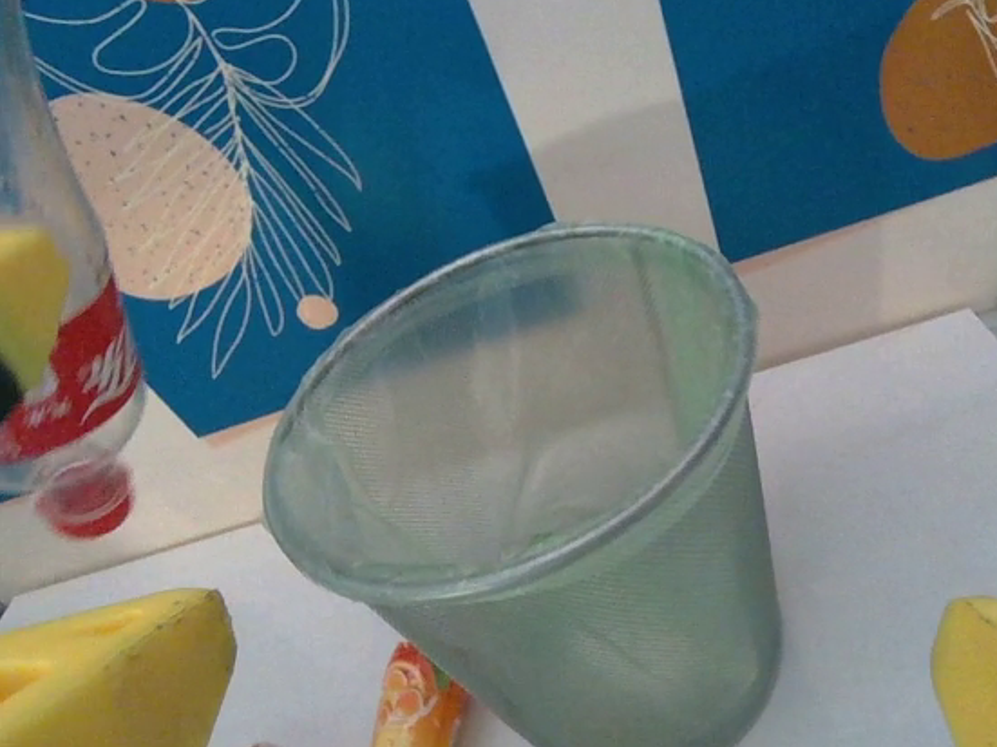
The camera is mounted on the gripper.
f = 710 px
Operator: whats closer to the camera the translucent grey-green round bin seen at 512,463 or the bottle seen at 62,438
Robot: bottle
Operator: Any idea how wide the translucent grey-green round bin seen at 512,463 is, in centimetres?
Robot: 23.9
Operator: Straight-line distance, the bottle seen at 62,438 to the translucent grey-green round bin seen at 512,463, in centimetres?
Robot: 34.6
